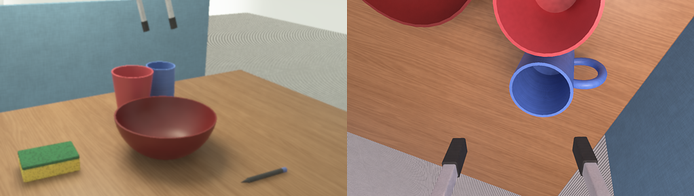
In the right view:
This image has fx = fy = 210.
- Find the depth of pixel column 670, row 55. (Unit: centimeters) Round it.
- 58 centimeters
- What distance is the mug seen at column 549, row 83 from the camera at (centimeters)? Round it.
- 29 centimeters
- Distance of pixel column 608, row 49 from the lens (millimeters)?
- 279 millimeters
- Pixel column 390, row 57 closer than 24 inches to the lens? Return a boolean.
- true
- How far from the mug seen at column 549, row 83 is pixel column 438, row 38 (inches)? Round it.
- 7 inches
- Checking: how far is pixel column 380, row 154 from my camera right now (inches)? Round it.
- 75 inches
